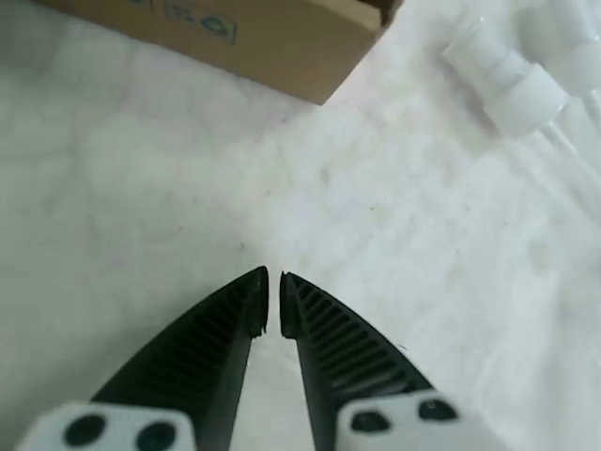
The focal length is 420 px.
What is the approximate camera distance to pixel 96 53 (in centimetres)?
15.0

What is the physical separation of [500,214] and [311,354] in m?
0.11

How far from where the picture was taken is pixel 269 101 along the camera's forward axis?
16.1 cm

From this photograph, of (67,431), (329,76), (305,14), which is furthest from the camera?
(329,76)

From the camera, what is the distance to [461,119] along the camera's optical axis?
0.17 meters

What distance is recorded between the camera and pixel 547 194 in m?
0.18

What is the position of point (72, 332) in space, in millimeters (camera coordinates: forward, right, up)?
(141, -79, -35)

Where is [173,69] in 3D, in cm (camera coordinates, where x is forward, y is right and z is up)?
(15.5, -5.0, 5.7)

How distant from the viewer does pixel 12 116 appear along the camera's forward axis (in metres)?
0.14

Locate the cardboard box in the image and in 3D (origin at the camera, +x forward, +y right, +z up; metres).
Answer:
(235, 38), at (0.131, -0.023, 0.058)

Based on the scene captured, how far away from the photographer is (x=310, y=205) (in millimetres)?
160

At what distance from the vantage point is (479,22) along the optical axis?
168 millimetres

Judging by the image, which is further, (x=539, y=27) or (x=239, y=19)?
(x=539, y=27)

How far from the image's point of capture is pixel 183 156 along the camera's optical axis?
15.3 centimetres

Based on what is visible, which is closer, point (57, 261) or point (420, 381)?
point (420, 381)

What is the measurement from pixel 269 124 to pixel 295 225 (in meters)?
0.04

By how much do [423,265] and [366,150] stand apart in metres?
0.05

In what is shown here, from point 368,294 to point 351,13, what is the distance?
3.82 inches
